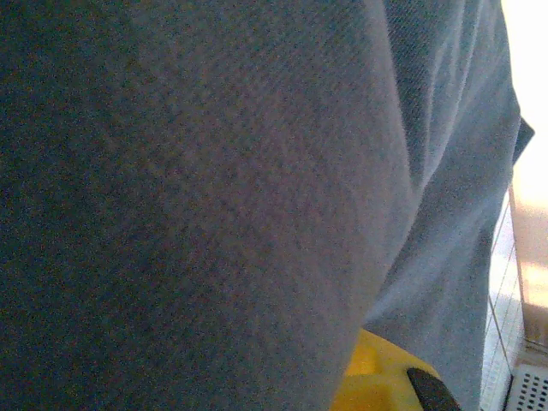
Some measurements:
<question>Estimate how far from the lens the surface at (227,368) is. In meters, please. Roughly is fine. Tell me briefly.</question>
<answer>Approximately 0.05m.</answer>
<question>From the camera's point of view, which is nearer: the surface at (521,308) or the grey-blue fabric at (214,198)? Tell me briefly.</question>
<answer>That would be the grey-blue fabric at (214,198).</answer>
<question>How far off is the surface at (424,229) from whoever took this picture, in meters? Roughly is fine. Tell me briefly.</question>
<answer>I'd say 0.14m.</answer>
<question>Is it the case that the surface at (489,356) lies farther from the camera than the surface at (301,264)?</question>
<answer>Yes</answer>
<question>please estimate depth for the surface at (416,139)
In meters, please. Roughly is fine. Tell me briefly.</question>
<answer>Estimated at 0.09m.</answer>
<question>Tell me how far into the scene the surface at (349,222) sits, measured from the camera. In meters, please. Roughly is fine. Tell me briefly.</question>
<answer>Around 0.07m.</answer>
